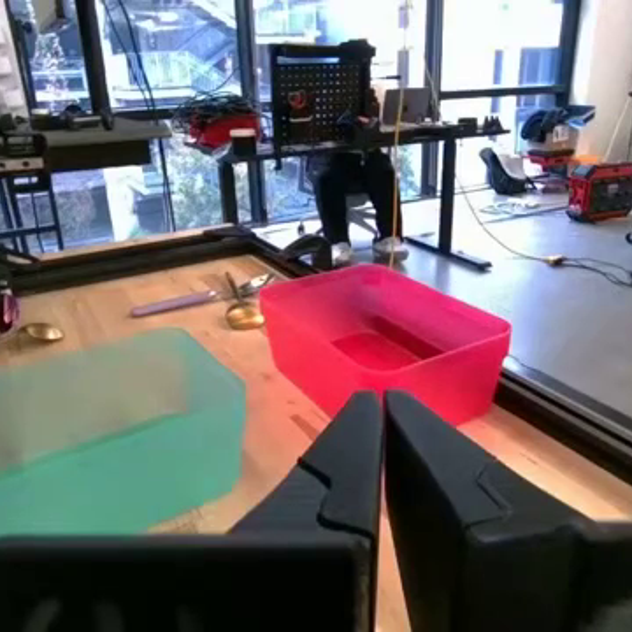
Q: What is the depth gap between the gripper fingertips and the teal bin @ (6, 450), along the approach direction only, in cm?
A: Around 21.5 cm to go.
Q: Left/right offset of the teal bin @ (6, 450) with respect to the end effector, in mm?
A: That's 216 mm to the left.
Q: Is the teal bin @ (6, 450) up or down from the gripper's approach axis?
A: Go down.
